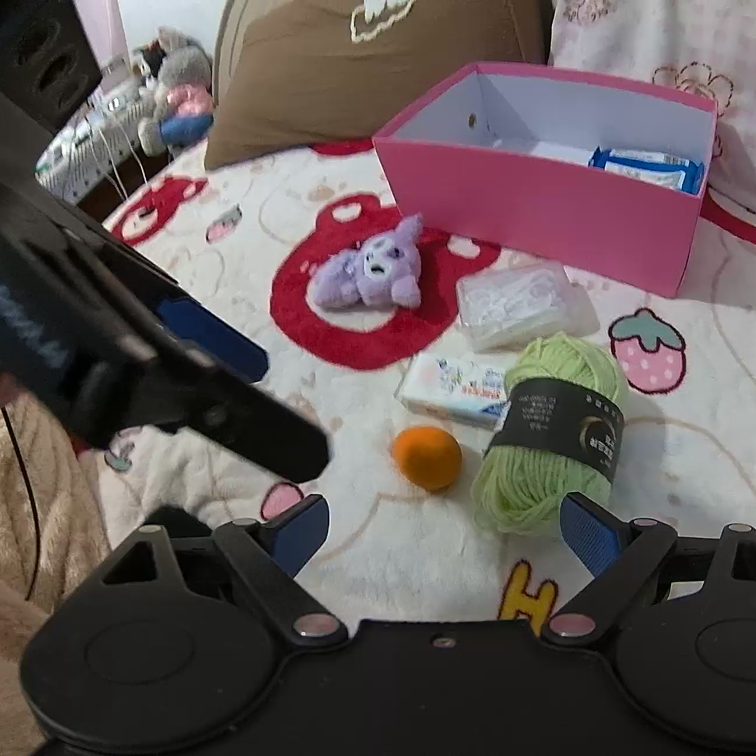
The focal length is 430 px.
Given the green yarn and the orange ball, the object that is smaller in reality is the orange ball.
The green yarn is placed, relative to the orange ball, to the right in this shot.
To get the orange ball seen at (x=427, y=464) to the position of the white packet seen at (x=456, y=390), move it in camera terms 0.017 meters right, 0.042 meters up and 0.027 meters forward.
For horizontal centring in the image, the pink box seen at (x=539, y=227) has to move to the left.
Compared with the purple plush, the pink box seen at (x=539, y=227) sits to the right in the photo.
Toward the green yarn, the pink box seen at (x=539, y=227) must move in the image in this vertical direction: down.
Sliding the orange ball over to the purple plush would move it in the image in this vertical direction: up.
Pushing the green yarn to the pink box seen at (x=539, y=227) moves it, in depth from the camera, farther
